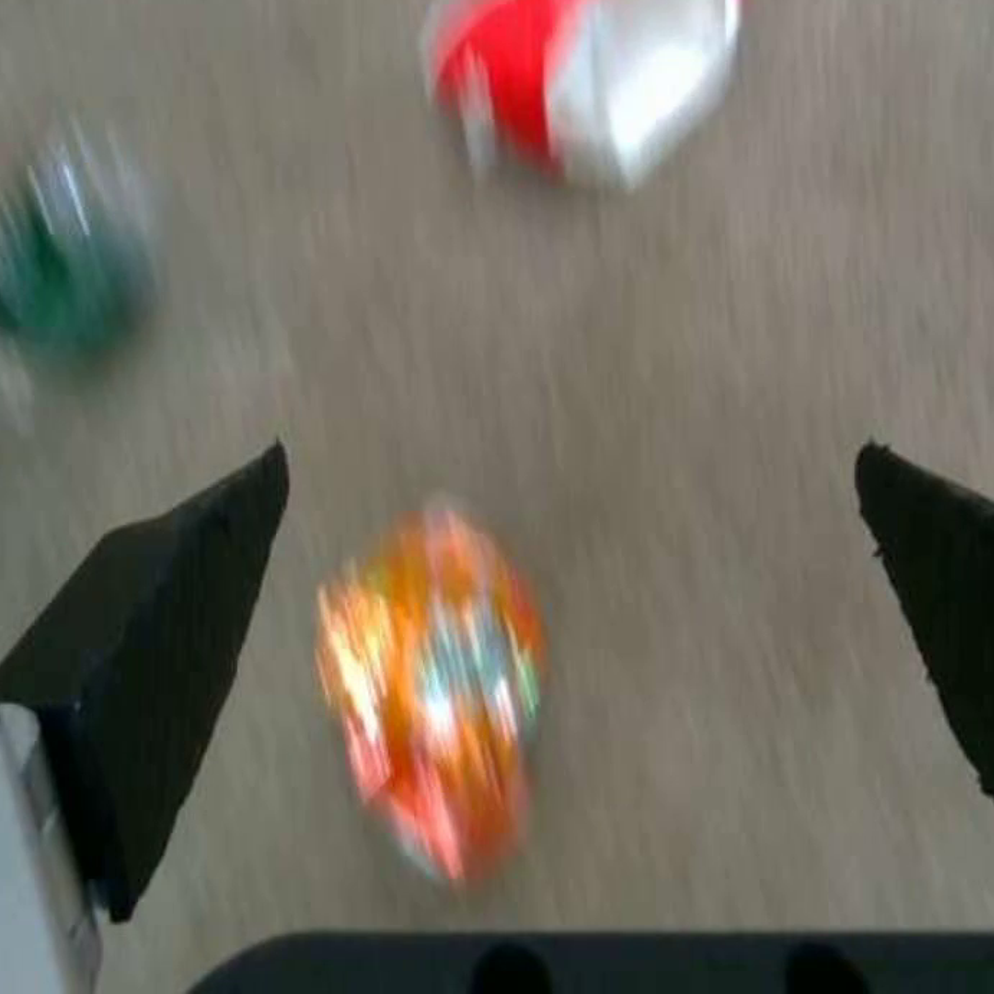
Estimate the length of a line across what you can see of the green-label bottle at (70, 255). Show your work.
Real size ≈ 11.4 cm
Endpoints: (9, 339), (137, 165)
Size in pixels = √((137 - 9)² + (339 - 165)²) = 216 px
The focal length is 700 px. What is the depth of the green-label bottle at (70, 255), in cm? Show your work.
Depth = focal length × real size / size in pixels = 700 × 11.4 / 216 = 36.9 cm
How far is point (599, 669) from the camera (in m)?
0.287
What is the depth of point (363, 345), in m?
0.351
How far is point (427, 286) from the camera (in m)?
0.352
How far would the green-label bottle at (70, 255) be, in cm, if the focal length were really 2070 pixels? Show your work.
Depth = focal length × real size / size in pixels = 2070 × 11.4 / 216 = 109.2 cm
